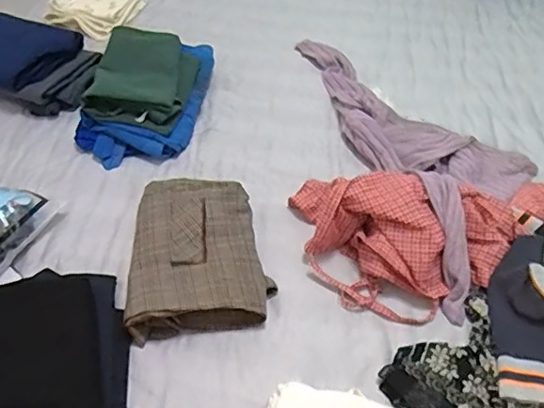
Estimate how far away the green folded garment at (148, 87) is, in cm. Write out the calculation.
Opposite edges: (165, 32), (124, 123)
Actual span ≈ 21.4 cm
Span in the image = √((165 - 124)² + (123 - 32)²) = 100 px
Focal length ≈ 550 px
Depth = focal length × actual span / span in the image = 550 × 21.4 / 100 = 117.7 cm
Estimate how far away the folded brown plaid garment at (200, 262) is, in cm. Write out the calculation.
Opposite edges: (199, 179), (199, 331)
Actual span ≈ 25.2 cm
Span in the image = 331 - 179 = 152 px
Depth = focal length × actual span / span in the image = 550 × 25.2 / 152 = 91.2 cm
